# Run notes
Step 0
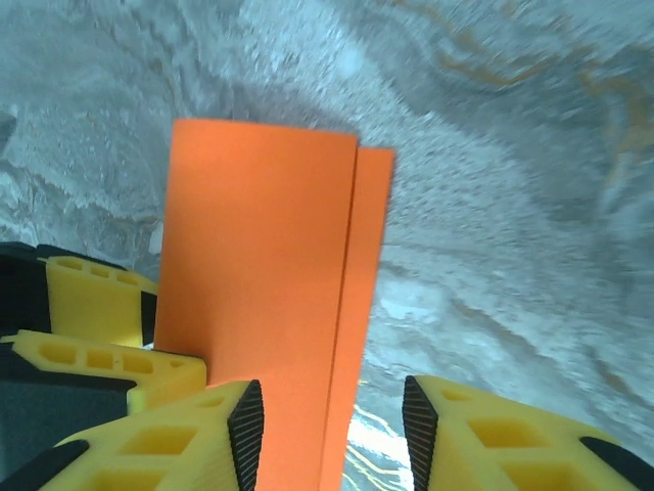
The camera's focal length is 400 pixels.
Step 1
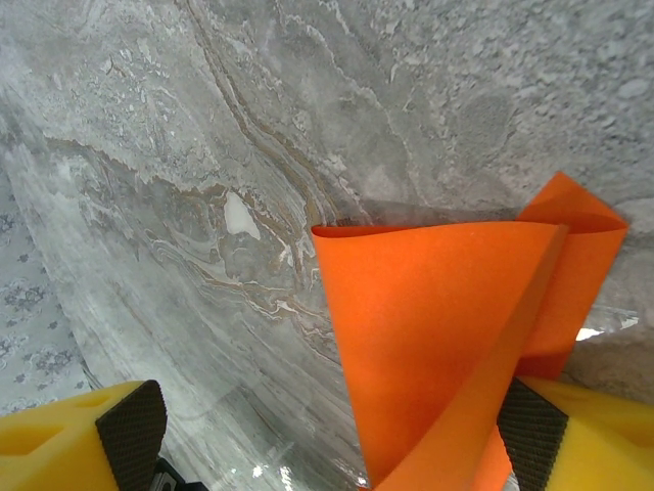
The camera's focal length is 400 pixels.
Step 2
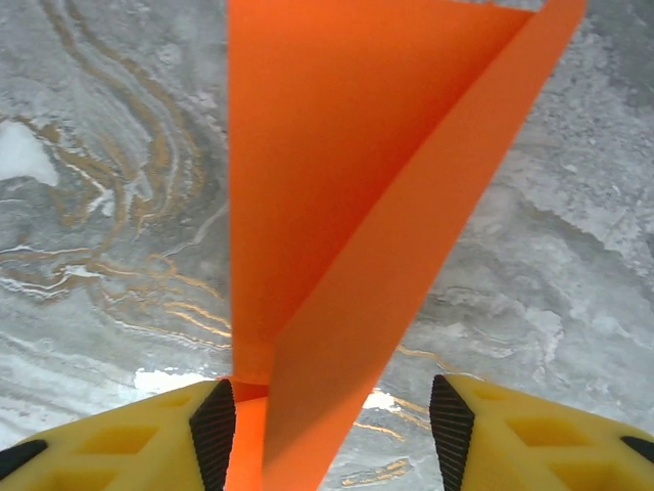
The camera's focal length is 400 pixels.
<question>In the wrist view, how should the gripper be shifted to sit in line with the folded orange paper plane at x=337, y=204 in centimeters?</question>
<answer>Right 0.2 centimetres; up 3.3 centimetres.</answer>
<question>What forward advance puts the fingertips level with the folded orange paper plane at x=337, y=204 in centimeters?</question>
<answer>About 4.1 centimetres.</answer>
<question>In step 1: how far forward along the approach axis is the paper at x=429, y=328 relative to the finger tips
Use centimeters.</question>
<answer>About 0.9 centimetres.</answer>
